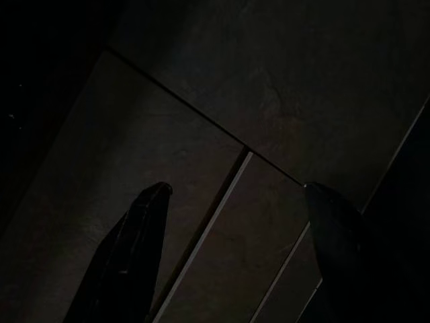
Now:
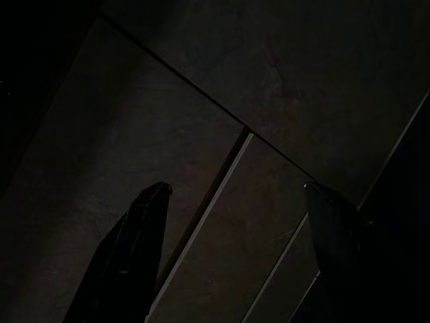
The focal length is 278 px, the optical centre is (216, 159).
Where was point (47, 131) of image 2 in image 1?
[53, 158]
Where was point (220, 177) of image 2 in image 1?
[220, 195]
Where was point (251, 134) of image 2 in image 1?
[251, 153]
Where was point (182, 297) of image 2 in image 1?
[183, 313]
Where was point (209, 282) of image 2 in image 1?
[210, 297]
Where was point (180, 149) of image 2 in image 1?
[181, 169]
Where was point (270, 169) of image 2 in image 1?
[269, 185]
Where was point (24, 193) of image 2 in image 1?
[30, 218]
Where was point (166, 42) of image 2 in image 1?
[169, 70]
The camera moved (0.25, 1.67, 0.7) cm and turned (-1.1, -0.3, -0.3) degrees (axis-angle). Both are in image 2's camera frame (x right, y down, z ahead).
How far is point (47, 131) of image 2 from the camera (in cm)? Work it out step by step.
In image 1: (53, 158)
Lens distortion: small
Corrected for the turn = (53, 158) rotated by (1.1, 0.3, 0.3) degrees = (55, 152)
Disparity in y = 152 - 131 = 21 px
Pixels from centre = 152 - 159 = -7 px
Depth = (focal length * move down - pixels from centre * move ahead) / disparity = (278 * 1.67 - (-7) * 0.7) / 21 = (464.26 - (-4.9)) / 21 = 469.16 / 21 = 22.3 cm
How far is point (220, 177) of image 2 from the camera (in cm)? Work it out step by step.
In image 1: (220, 195)
Lens distortion: small
Corrected for the turn = (220, 195) rotated by (1.1, 0.3, 0.3) degrees = (221, 190)
Disparity in y = 190 - 177 = 13 px
Pixels from centre = 190 - 159 = 31 px
Depth = (focal length * move down - pixels from centre * move ahead) / disparity = (278 * 1.67 - 31 * 0.7) / 13 = (464.26 - 21.7) / 13 = 442.56 / 13 = 34.0 cm
